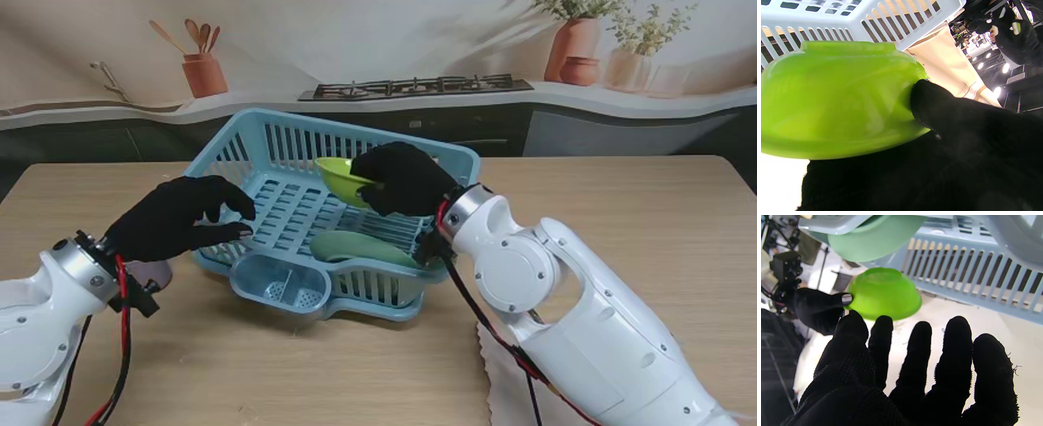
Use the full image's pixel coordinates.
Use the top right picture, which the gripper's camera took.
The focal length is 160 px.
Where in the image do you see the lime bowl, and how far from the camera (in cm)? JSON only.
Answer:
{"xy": [829, 100], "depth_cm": 9.2}

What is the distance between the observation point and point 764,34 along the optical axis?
25.5 cm

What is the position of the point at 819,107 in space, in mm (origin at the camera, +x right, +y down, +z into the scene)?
(-47, 1, 92)

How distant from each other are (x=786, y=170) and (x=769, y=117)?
1.212 feet

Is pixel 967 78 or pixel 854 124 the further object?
pixel 967 78

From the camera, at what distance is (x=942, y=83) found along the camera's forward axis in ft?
2.55

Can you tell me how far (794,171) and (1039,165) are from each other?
0.47 m

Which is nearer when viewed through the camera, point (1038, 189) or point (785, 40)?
point (1038, 189)

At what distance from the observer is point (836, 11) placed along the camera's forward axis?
0.36 m

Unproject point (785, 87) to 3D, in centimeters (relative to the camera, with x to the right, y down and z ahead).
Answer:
(-6.7, -1.0, 9.2)

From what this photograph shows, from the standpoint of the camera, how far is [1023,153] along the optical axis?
2.10 inches

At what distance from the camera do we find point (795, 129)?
9.1 centimetres

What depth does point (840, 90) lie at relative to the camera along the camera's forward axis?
9.3cm

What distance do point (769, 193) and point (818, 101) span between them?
401 mm

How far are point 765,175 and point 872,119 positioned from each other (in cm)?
40.8

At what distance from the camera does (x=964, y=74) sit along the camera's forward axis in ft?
2.91

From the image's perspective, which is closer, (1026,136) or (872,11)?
(1026,136)

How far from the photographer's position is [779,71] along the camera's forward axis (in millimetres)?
94
